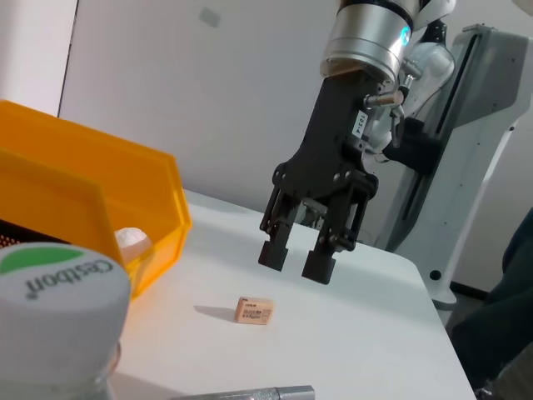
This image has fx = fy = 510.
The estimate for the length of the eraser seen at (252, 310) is 0.03 metres.
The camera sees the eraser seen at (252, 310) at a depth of 0.46 metres.
